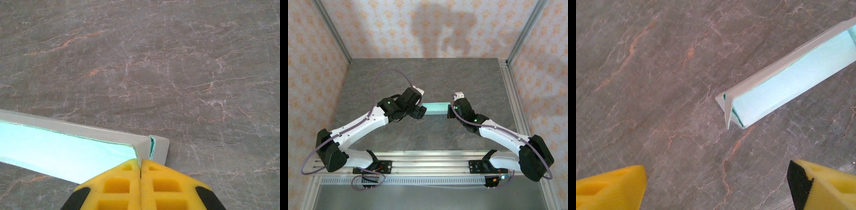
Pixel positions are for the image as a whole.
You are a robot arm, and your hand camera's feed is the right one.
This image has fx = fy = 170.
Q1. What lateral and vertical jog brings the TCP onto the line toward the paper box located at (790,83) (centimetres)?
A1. right 7.4 cm and up 1.7 cm

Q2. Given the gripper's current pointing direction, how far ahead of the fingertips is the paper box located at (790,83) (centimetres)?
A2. about 9.6 cm

